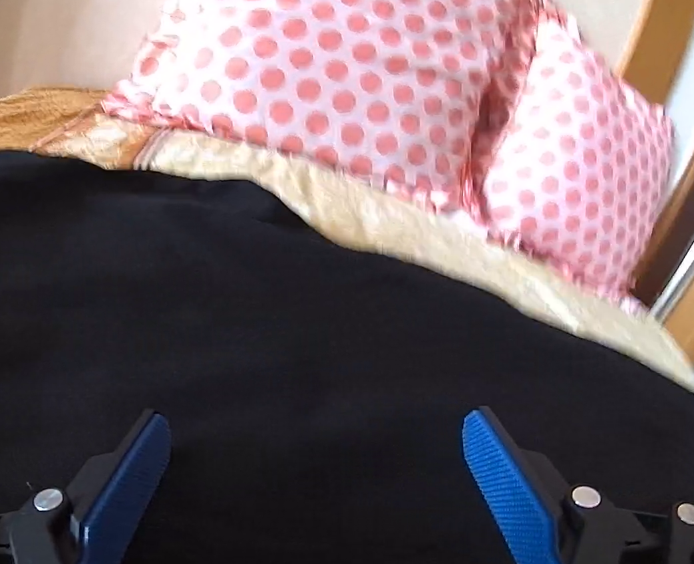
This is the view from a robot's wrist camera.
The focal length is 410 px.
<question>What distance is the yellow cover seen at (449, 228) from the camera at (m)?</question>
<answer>0.48 m, roughly.</answer>
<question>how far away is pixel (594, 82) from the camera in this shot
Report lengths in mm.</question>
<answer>499 mm, roughly.</answer>
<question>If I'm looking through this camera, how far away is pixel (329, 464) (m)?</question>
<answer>I'd estimate 0.13 m.</answer>
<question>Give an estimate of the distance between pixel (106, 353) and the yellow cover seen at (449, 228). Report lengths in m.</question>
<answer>My estimate is 0.42 m.</answer>
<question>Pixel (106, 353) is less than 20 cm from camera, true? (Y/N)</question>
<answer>Y</answer>
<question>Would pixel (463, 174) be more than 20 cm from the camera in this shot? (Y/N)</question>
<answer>Y</answer>
